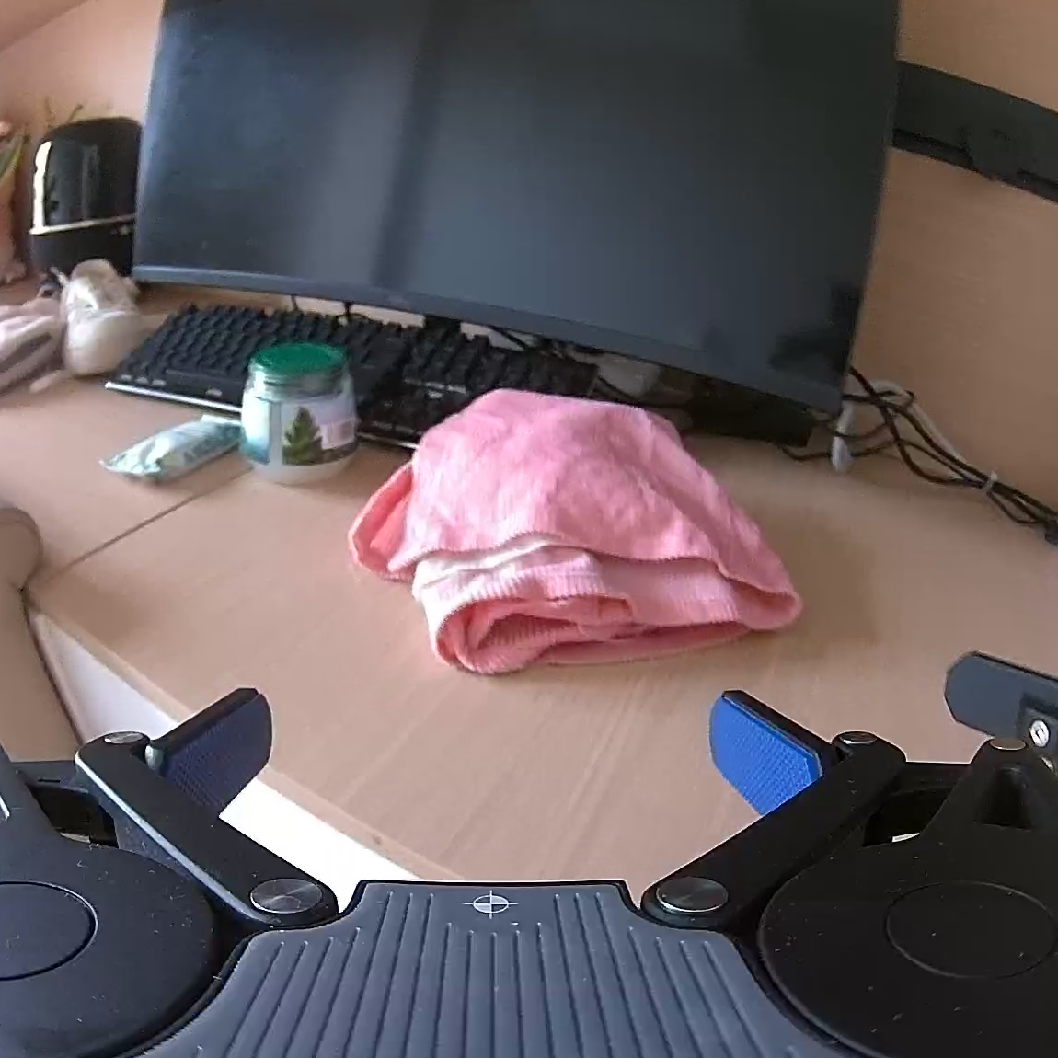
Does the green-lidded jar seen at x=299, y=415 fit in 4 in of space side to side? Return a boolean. True
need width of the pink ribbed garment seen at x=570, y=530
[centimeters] 21.4 cm
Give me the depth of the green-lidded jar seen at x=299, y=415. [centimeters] 43.3 cm
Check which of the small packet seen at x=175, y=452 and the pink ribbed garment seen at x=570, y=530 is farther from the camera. The small packet
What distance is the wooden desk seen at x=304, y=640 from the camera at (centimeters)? 32.9 cm
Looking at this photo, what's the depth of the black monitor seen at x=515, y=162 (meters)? 0.456 m
